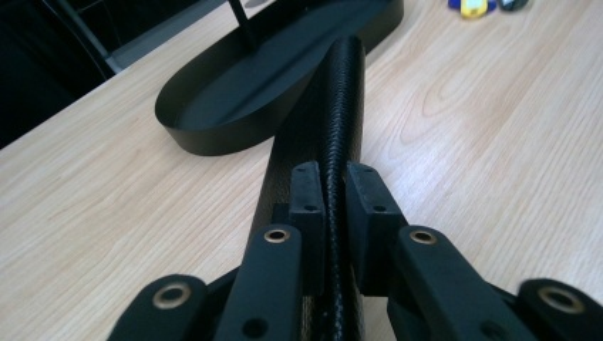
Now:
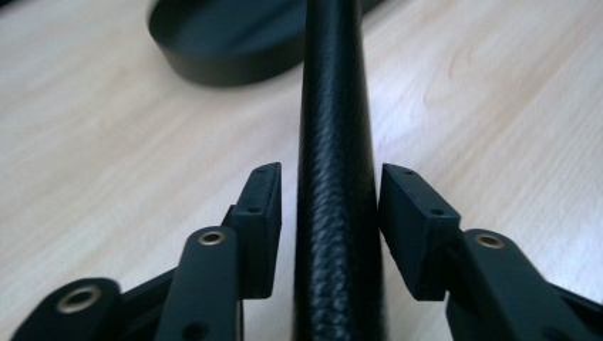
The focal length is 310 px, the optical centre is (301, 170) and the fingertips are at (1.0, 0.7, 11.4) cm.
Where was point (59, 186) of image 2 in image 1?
[77, 260]
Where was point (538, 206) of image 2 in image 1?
[523, 226]
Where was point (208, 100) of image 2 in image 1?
[208, 167]
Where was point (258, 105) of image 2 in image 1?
[251, 166]
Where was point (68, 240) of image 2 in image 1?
[80, 310]
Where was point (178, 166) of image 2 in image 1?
[180, 230]
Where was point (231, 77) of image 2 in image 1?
[228, 144]
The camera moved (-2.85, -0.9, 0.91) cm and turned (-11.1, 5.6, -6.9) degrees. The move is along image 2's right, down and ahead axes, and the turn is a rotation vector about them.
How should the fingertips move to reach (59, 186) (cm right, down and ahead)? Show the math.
Match in image 1: (77, 260)
Lens distortion: small
With the camera's turn undone = (77, 260) rotated by (11.1, -5.6, 6.9) degrees = (29, 172)
Parallax in x = 29 - 59 = -30 px
Pixels from centre = 29 - 301 = -272 px
Depth = (focal length * move right - pixels from centre * move ahead) / parallax = (310 * (-2.85) - (-272) * 0.91) / (-30) = (-883.5 - (-247.52)) / (-30) = -635.98 / (-30) = 21.2 cm
Right of the camera ≈ -16.8 cm
Down from the camera ≈ 1.1 cm
Offset = (right, down, depth) - fingertips = (-16.8, 1.1, 21.2) - (1.0, 0.7, 11.4) = (-17.8, 0.4, 9.8) cm
If I closed now, would that point be between the fingertips? no
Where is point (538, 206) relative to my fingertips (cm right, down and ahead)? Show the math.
Match in image 1: (523, 226)
Lens distortion: small
With the camera's turn undone = (523, 226) rotated by (11.1, -5.6, 6.9) degrees = (472, 186)
Parallax in x = 472 - 538 = -66 px
Pixels from centre = 472 - 301 = 171 px
Depth = (focal length * move right - pixels from centre * move ahead) / parallax = (310 * (-2.85) - 171 * 0.91) / (-66) = (-883.5 - 155.61) / (-66) = -1039.11 / (-66) = 15.7 cm
Right of the camera = (x - centre x) * depth / focal length = (538 - 301) * 15.7 / 310 = 12.0 cm
Down from the camera = (y - centre y) * depth / focal length = (206 - 170) * 15.7 / 310 = 1.8 cm
Offset = (right, down, depth) - fingertips = (12.0, 1.8, 15.7) - (1.0, 0.7, 11.4) = (11.0, 1.1, 4.3) cm
If I closed now, would that point be between the fingertips? no
